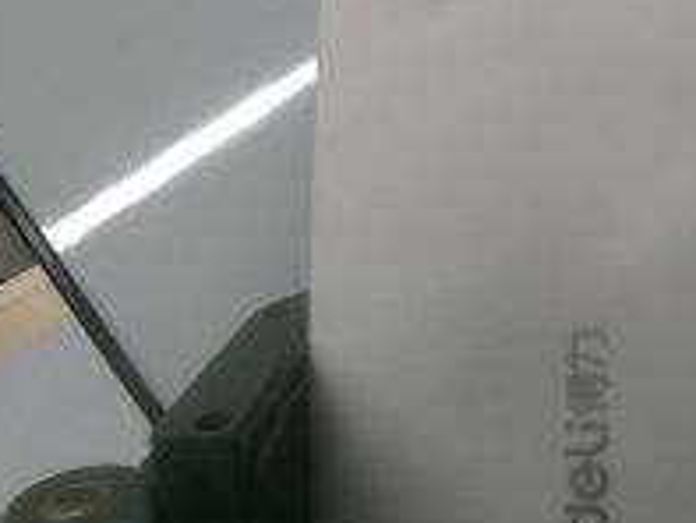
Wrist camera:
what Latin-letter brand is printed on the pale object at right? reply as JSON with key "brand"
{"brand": "deli"}
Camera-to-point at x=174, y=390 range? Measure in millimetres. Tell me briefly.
Its depth is about 136 millimetres.
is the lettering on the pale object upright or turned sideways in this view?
It's turned sideways, running up the image.
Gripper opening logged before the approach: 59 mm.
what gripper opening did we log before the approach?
59 mm
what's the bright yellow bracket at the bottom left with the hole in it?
That bracket-like part is dark, nearly black-green, not yellow.
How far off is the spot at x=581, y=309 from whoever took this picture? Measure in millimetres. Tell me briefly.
That's 83 millimetres.
